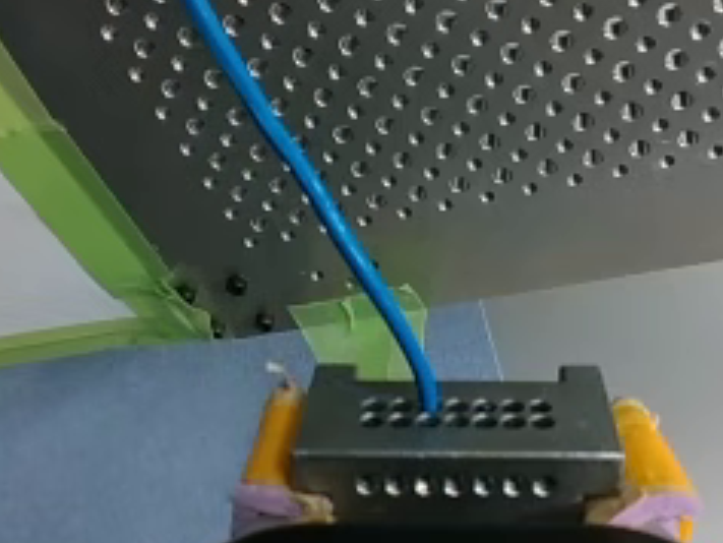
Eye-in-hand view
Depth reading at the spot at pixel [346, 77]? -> 37.6 cm
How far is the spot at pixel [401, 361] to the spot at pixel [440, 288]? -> 4.9 cm
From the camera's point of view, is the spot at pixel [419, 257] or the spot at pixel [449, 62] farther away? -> the spot at pixel [419, 257]
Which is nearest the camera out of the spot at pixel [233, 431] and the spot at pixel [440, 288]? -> the spot at pixel [440, 288]
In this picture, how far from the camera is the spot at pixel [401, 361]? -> 48.6 cm
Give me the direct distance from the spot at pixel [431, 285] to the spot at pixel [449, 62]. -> 13.3 cm
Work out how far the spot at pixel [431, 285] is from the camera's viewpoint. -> 46.2 cm
